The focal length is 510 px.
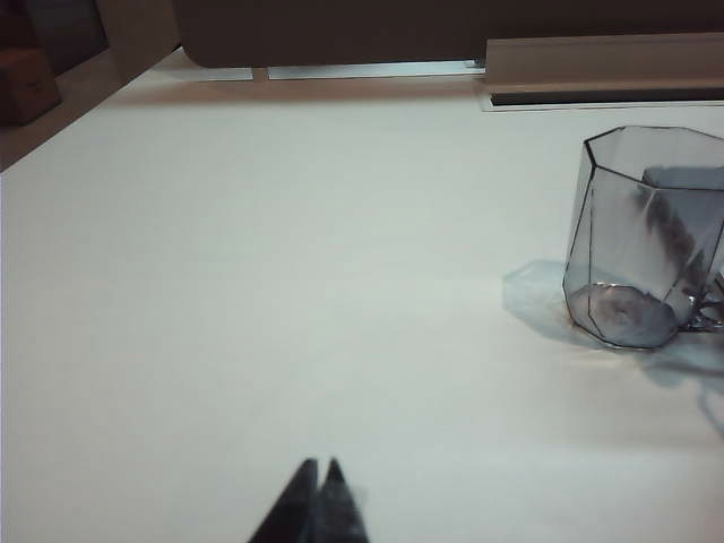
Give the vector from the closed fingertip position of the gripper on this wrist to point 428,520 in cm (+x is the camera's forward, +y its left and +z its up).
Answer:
(12.6, -3.3, -6.8)

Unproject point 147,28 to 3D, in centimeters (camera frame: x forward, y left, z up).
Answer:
(252.1, 109.4, 119.3)

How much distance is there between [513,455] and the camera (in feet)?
0.799

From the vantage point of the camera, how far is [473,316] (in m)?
0.325

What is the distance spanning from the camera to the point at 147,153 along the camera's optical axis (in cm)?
57.4

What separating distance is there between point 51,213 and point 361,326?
1.087 ft

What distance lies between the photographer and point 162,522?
227 mm

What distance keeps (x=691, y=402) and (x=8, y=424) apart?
1.174ft

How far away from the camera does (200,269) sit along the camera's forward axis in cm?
38.4

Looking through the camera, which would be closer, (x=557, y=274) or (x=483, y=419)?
(x=483, y=419)

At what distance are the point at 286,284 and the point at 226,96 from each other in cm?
46.5

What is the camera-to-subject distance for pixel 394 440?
25.4 centimetres

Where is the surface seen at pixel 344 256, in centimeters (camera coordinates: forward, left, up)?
(38.7, 2.1, 1.3)

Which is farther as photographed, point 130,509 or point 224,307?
point 224,307

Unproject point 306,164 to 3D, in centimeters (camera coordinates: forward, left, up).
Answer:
(52.7, 6.7, 11.1)

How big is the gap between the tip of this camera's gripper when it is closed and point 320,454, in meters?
0.163

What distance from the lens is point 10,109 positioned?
8.548 feet

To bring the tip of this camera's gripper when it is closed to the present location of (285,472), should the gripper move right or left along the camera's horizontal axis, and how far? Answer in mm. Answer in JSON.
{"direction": "left", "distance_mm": 31}

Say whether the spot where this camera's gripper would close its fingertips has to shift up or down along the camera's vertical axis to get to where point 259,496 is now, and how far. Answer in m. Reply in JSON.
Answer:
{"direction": "down", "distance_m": 0.063}

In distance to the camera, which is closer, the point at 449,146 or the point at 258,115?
the point at 449,146

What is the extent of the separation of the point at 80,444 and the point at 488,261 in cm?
27.4

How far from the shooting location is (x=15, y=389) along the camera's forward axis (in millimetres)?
295

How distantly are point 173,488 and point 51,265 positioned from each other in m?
0.247

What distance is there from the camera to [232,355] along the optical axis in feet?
1.011

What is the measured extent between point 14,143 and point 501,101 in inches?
101.48

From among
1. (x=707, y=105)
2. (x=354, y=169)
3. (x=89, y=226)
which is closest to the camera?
(x=89, y=226)

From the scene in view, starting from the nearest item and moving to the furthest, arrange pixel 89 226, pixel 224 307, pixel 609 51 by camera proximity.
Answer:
pixel 224 307 → pixel 89 226 → pixel 609 51
